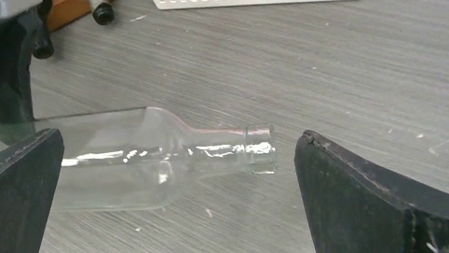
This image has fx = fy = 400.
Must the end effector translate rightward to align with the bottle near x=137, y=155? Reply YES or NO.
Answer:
NO
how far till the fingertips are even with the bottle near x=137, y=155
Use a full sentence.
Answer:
The bottle near x=137, y=155 lies ahead of the gripper tips, along the gripper axis, by 1.8 inches.
